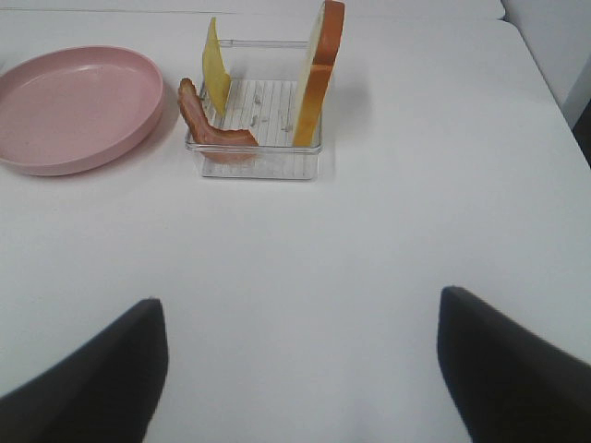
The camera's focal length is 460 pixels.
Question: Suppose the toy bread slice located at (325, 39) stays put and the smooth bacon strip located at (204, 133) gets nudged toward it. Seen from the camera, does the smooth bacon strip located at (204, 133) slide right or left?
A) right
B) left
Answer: A

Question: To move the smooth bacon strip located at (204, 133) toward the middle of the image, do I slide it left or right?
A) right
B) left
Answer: A

